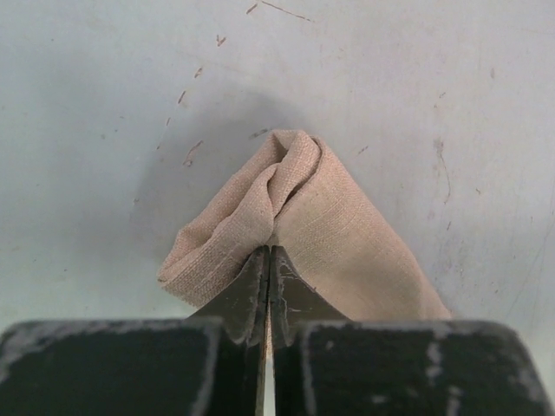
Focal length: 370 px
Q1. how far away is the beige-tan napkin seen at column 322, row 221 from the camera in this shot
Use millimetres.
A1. The beige-tan napkin seen at column 322, row 221 sits about 152 millimetres away.

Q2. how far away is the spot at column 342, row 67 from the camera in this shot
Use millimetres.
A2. The spot at column 342, row 67 sits about 172 millimetres away.

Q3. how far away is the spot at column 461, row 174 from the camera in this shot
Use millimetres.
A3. The spot at column 461, row 174 sits about 238 millimetres away.

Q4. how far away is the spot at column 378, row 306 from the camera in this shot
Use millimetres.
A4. The spot at column 378, row 306 sits about 188 millimetres away.

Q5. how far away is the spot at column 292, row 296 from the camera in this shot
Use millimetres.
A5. The spot at column 292, row 296 sits about 90 millimetres away.

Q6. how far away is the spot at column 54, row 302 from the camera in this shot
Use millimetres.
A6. The spot at column 54, row 302 sits about 119 millimetres away.

